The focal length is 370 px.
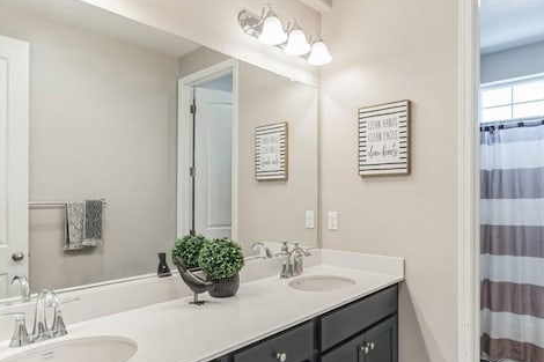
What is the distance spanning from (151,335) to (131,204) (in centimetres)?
57

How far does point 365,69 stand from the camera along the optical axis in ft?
7.08

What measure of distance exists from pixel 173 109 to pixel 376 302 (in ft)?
4.28

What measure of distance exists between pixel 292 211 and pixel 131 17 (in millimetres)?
1284

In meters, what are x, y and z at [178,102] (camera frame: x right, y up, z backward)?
(-0.41, 0.35, -1.68)

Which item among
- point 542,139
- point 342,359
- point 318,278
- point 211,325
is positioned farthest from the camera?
point 542,139

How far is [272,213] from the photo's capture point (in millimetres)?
2137

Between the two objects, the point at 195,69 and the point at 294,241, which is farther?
the point at 294,241

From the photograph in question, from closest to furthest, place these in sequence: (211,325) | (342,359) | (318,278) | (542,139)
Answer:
1. (211,325)
2. (342,359)
3. (318,278)
4. (542,139)

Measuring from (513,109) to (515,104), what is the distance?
4 centimetres

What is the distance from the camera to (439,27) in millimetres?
1874

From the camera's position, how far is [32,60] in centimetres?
129

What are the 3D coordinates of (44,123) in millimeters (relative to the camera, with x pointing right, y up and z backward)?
(-774, 195, -1311)

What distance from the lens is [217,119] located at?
1.87m

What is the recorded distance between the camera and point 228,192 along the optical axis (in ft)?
6.32

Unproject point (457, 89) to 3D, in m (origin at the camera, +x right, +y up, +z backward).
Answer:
(0.90, 0.44, -1.79)

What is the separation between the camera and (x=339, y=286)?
198 centimetres

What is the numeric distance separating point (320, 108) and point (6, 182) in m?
1.69

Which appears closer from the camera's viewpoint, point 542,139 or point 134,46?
point 134,46

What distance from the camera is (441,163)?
1833 mm

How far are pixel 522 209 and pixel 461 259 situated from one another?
4.34 ft

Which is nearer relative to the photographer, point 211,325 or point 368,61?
point 211,325

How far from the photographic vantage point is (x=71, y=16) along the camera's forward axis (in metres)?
1.38
